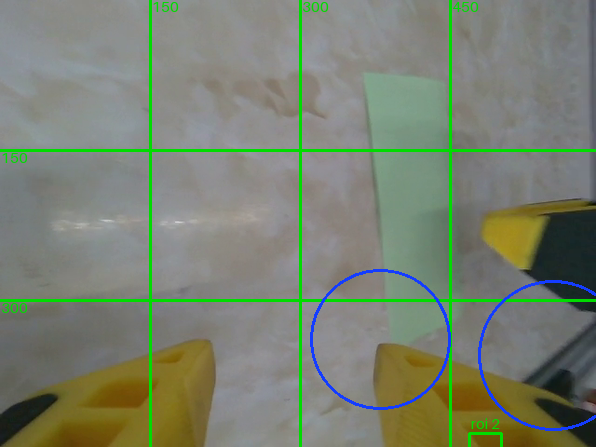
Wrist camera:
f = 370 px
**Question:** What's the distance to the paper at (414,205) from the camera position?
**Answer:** ~28.2 centimetres

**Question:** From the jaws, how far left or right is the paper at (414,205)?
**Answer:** Right 9.2 centimetres

